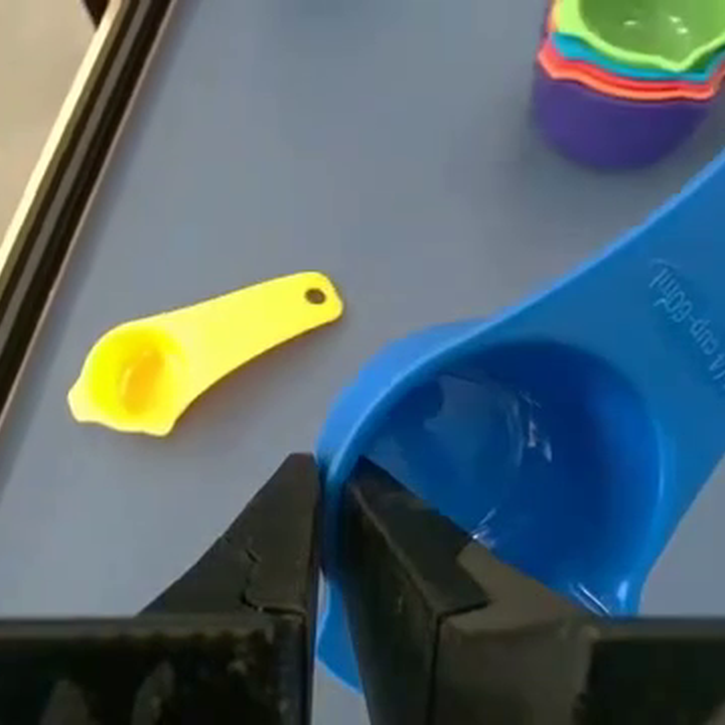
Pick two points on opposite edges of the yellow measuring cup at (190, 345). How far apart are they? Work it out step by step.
Real span: about 12.9 cm
Edges: (79, 421), (301, 271)
Span in the image = sqrt((301 - 79)^2 + (421 - 271)^2) = 268 px
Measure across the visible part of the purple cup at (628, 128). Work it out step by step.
Real span: about 6.7 cm
Edges: (535, 109), (685, 140)
Span in the image = sqrt((685 - 535)^2 + (140 - 109)^2) = 153 px
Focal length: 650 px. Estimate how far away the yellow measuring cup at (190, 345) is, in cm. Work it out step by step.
Distance = focal length * real span / span in the image = 650 * 12.9 / 268 = 31.3 cm
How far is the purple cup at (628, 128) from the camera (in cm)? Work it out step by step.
Distance = focal length * real span / span in the image = 650 * 6.7 / 153 = 28.5 cm
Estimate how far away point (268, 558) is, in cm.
6.9
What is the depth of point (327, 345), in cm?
31.3
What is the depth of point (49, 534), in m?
0.309
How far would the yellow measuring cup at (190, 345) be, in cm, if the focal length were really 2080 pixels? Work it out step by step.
Distance = focal length * real span / span in the image = 2080 * 12.9 / 268 = 100.1 cm
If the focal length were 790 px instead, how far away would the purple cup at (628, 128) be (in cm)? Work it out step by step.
Distance = focal length * real span / span in the image = 790 * 6.7 / 153 = 34.6 cm
